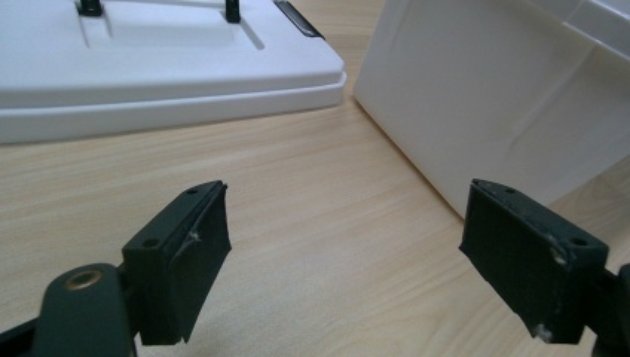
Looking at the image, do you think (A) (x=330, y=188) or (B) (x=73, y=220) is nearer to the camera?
(B) (x=73, y=220)

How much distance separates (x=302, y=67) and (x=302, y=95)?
0.022 m

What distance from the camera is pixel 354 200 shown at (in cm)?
22.3

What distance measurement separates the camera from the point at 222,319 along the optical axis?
0.493 feet

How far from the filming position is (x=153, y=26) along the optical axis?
0.791ft

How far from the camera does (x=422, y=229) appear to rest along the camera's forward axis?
0.732 feet

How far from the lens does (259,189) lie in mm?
205

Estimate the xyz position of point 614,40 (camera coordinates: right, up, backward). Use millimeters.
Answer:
(139, 64, -149)

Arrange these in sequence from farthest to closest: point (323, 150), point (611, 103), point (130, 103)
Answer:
point (323, 150)
point (130, 103)
point (611, 103)

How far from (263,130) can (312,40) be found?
0.107m

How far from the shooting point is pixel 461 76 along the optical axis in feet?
0.695

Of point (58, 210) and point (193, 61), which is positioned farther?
point (193, 61)

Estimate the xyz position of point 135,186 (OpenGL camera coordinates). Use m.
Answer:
(-0.101, -0.004, -0.181)

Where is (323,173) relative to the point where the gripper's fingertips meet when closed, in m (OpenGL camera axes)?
(-0.004, 0.011, -0.116)

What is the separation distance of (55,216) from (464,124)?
0.801ft

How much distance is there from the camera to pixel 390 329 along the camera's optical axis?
17.1 centimetres

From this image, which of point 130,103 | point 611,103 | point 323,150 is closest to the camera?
point 611,103

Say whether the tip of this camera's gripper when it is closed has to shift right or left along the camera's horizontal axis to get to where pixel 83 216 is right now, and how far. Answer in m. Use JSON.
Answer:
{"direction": "left", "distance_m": 0.127}

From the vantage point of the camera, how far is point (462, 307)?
19.2 cm

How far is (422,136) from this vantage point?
0.249m

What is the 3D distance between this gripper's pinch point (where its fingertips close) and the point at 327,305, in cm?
8.1

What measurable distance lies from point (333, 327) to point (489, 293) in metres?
0.109

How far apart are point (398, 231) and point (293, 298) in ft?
0.288

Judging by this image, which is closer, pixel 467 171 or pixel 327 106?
pixel 467 171

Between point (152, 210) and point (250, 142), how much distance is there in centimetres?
8.1

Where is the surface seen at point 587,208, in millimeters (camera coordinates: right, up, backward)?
(254, -28, -299)

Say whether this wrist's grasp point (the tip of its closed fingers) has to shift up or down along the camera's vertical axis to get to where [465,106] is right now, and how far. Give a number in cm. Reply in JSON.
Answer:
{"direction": "up", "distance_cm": 5.6}
